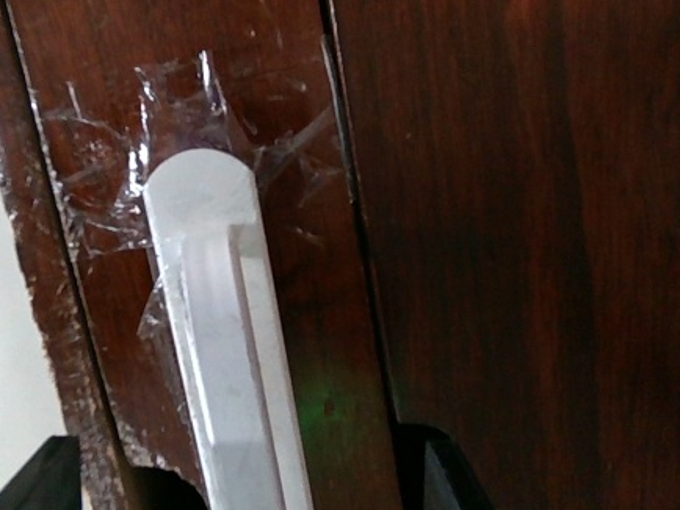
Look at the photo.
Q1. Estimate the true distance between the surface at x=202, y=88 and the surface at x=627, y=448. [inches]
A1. 7.0in

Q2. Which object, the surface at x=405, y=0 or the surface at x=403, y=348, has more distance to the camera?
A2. the surface at x=403, y=348

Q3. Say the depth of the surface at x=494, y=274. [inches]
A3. 7.3in

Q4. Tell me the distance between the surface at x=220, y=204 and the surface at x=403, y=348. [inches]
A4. 2.8in

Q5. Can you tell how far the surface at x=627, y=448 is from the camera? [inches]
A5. 8.3in

